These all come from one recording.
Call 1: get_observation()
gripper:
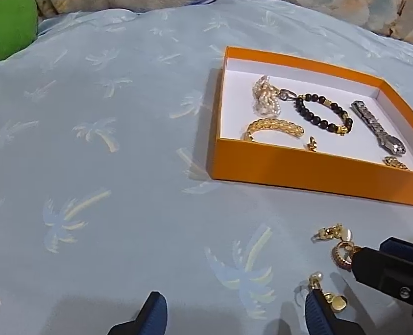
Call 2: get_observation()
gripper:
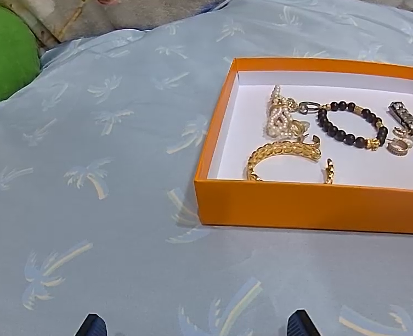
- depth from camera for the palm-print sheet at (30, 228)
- 206 millimetres
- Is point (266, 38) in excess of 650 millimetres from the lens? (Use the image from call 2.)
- no
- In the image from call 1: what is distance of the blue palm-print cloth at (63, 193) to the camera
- 178 millimetres
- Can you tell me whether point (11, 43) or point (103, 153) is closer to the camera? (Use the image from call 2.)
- point (103, 153)
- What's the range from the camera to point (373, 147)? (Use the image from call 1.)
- 254 millimetres
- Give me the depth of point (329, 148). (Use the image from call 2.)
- 238 millimetres
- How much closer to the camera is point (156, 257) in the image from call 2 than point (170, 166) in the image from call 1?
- 31 millimetres
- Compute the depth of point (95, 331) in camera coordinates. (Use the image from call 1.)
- 113 millimetres
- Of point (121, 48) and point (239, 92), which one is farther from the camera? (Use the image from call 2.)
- point (121, 48)
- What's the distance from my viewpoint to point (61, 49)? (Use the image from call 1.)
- 380 millimetres
